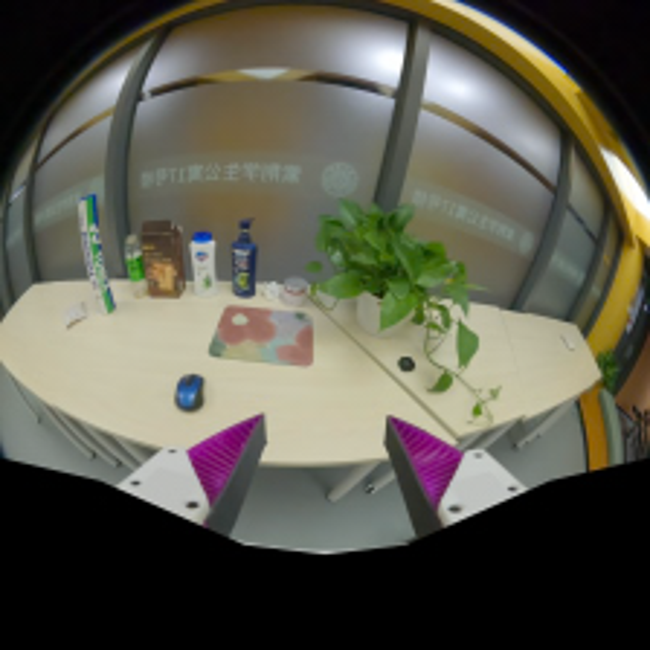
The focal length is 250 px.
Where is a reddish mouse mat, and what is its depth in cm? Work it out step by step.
Pixel: (262, 338)
Edge pixels: (217, 330), (312, 340)
Size in the image = sqrt((312 - 217)^2 + (340 - 330)^2) = 96 px
True size ≈ 25.4 cm
Depth = focal length * true size / size in the image = 250 * 25.4 / 96 = 66.1 cm
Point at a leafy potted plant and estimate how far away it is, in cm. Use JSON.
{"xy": [393, 268], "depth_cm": 59.8}
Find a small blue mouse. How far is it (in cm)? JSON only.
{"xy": [190, 390], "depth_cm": 43.6}
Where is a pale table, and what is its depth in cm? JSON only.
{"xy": [117, 378], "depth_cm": 43.3}
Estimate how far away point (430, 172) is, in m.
0.73
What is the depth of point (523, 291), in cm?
108.8
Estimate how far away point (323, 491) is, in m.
0.98
